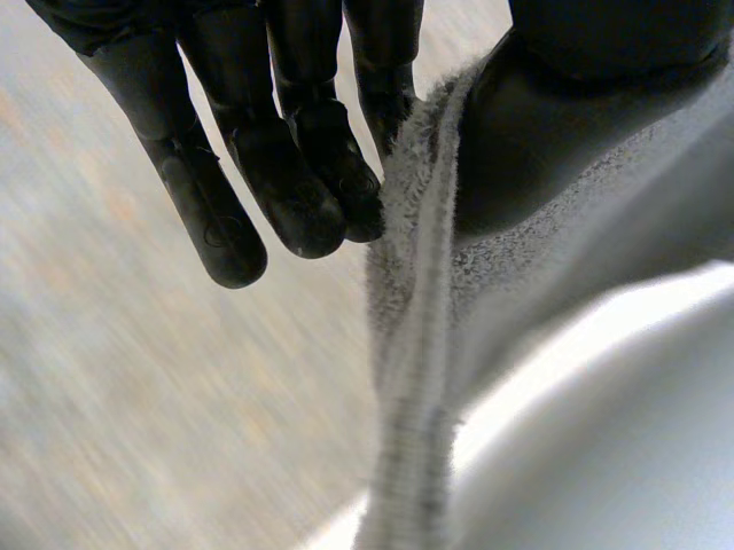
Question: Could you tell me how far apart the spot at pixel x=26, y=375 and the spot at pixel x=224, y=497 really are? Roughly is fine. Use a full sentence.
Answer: A string stretched from the spot at pixel x=26, y=375 to the spot at pixel x=224, y=497 would measure 24 centimetres.

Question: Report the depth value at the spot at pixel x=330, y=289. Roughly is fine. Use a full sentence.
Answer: In this image, the depth of the spot at pixel x=330, y=289 is roughly 55 centimetres.

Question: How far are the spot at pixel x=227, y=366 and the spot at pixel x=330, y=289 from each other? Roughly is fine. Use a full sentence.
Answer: The actual distance between the spot at pixel x=227, y=366 and the spot at pixel x=330, y=289 is close to 15 centimetres.

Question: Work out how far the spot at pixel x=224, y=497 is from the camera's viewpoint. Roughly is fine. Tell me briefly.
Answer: The depth of the spot at pixel x=224, y=497 is 50 centimetres.

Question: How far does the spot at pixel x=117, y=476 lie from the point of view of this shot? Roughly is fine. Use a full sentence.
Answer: The spot at pixel x=117, y=476 is at a depth of 47 centimetres.

